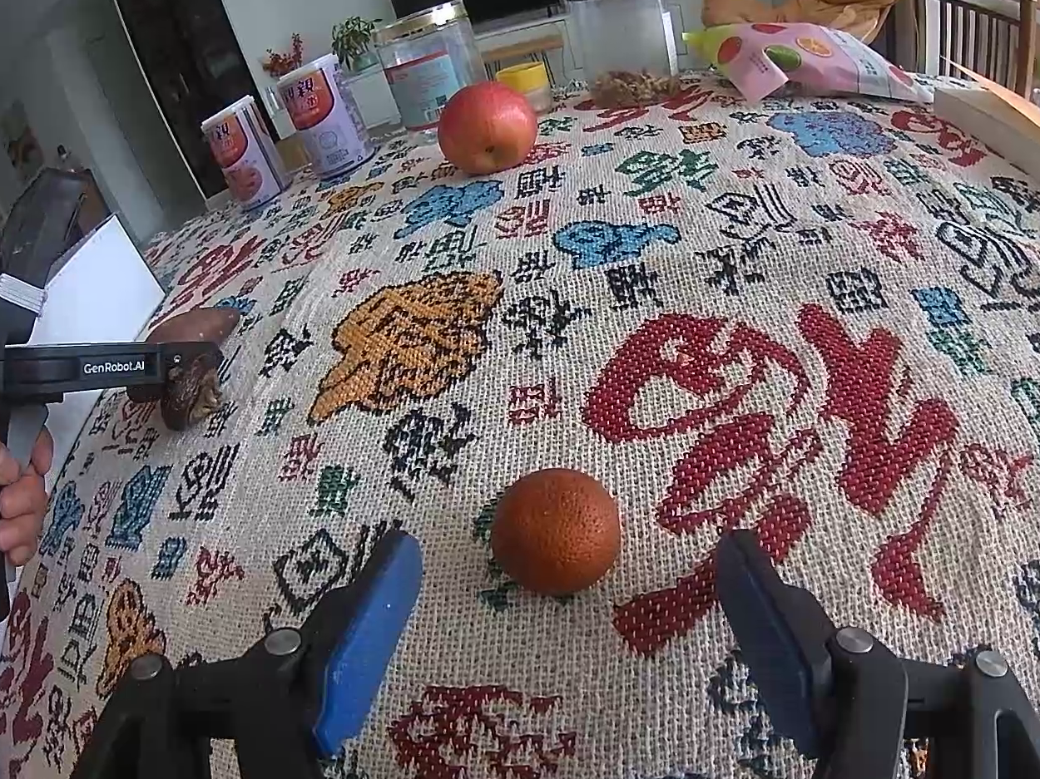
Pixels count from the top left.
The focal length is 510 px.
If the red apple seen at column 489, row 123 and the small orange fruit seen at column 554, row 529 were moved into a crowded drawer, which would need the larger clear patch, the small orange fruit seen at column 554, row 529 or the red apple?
the red apple
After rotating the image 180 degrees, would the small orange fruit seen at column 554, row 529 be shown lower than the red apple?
no
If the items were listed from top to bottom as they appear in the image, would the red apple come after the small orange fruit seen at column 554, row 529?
no
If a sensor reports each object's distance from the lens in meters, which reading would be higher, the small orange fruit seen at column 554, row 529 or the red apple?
the red apple
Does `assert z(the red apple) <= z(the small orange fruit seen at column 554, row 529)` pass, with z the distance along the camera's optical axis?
no
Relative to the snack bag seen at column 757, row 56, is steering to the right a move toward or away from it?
toward
